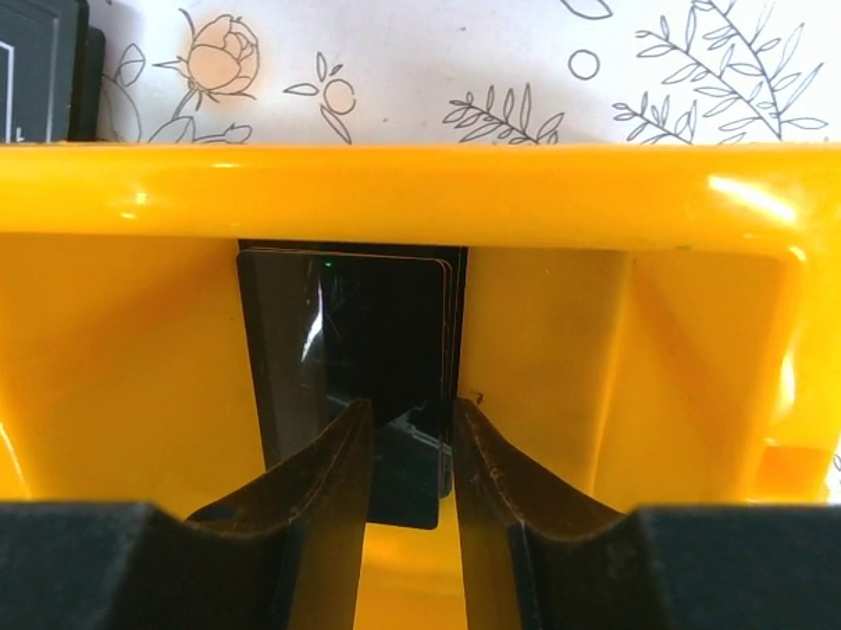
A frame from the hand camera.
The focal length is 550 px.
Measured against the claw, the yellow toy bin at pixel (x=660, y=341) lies right.
